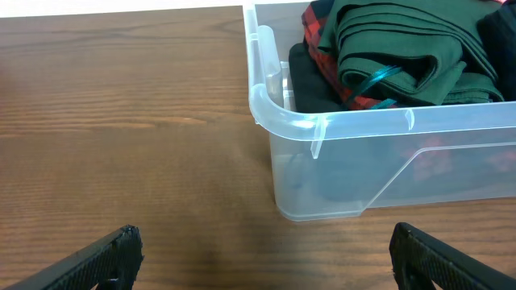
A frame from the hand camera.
**State whether the green garment at (416,35) appears left or right of the gripper.**
Right

**how far do I still have to push forward to be even with the plaid shirt at (314,16)**
About 11.4in

**Is the tool tip left of the dark cloth at (316,97)?**
Yes

